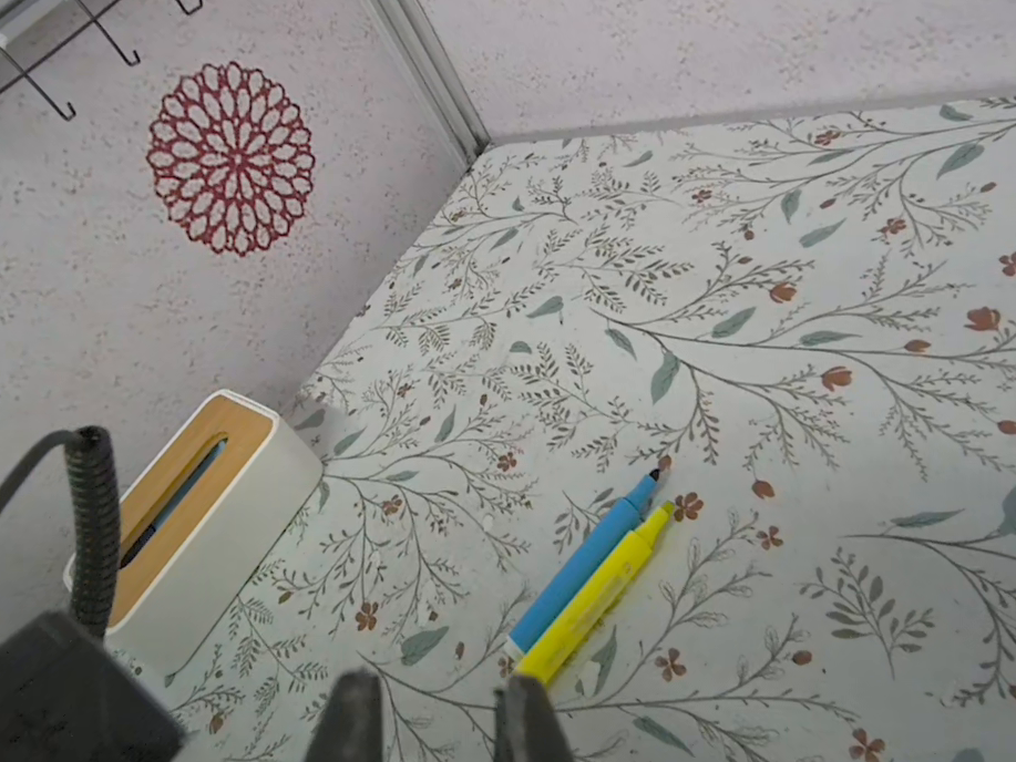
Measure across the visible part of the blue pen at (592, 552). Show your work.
True size ≈ 11.7 cm
Edge pixels: (512, 642), (662, 475)
Apparent size = √((662 - 512)² + (642 - 475)²) = 224 px
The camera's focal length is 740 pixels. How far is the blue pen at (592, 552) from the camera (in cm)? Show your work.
Distance from the camera = focal length × true size / apparent size = 740 × 11.7 / 224 = 38.7 cm
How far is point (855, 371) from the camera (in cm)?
40.2
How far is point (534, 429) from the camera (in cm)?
49.8
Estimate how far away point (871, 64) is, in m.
0.56
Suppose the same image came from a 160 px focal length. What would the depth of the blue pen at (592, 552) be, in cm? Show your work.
Distance from the camera = focal length × true size / apparent size = 160 × 11.7 / 224 = 8.4 cm
